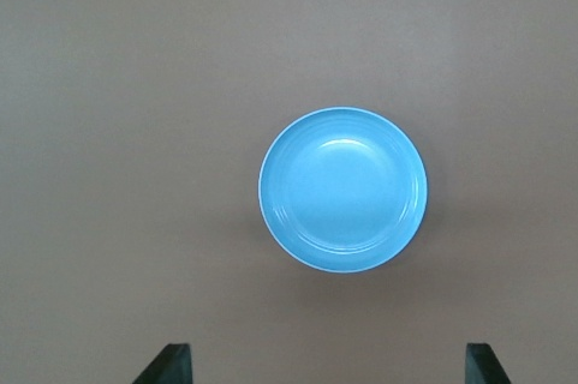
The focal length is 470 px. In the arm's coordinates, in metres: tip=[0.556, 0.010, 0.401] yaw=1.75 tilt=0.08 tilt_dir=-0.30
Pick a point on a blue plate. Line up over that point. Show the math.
Blue plate: pixel (344, 184)
Spot straight below the gripper: (363, 176)
Error right in the image ≈ -0.024 m
Error up in the image ≈ -0.009 m
Image right, in the arm's axes = (cos(yaw), sin(yaw)) = (cos(1.75), sin(1.75)) = (-0.178, 0.984)
Image up, in the arm's axes = (-sin(yaw), cos(yaw)) = (-0.984, -0.178)
Move = error right · image right + error up · image up = -0.024 · (-0.178, 0.984) + (-0.009) · (-0.984, -0.178) = (0.013, -0.022) m
Goal = tip + move = (0.556, 0.010) + (0.013, -0.022) = (0.569, -0.012) m
Distance to move = √(0.013² + (-0.022)²) = 0.026 m
Already lined up (within 0.02 m)? 0.026 ≥ 0.02, so no
